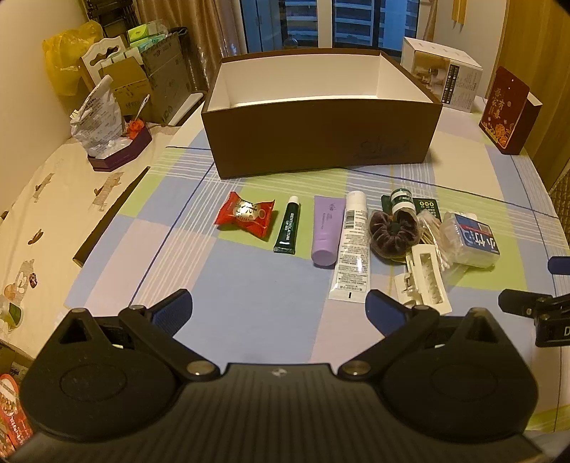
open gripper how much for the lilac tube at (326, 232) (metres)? about 0.032 metres
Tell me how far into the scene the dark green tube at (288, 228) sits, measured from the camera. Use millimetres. about 327 millimetres
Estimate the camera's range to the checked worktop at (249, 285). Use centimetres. about 29.2 centimetres
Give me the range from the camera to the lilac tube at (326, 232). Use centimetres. about 29.8 centimetres
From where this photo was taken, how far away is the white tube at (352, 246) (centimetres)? about 29.6 centimetres
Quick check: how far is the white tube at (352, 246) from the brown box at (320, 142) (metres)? about 0.160 metres
